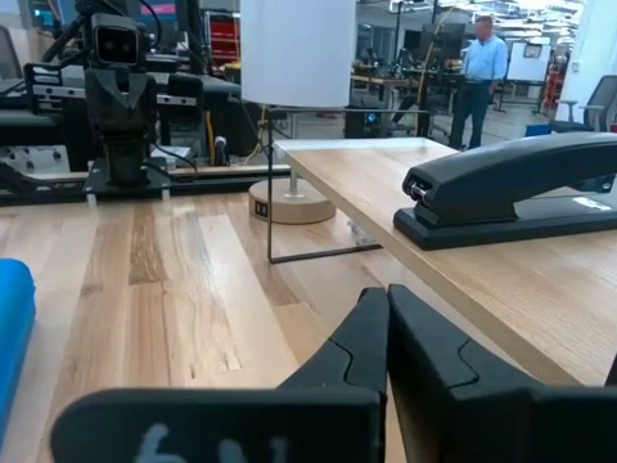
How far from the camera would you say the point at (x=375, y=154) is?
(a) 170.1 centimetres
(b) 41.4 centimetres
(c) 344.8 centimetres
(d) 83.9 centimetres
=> (b)
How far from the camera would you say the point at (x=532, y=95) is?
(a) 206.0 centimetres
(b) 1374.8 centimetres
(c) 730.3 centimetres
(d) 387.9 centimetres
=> (d)
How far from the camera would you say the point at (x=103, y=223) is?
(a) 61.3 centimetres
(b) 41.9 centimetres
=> (a)
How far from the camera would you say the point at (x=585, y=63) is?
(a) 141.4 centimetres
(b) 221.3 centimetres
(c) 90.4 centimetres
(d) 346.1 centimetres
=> (d)
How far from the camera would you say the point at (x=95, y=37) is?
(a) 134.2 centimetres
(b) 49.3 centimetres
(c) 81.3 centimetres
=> (b)
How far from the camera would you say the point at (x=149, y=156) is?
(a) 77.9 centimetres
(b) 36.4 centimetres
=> (a)
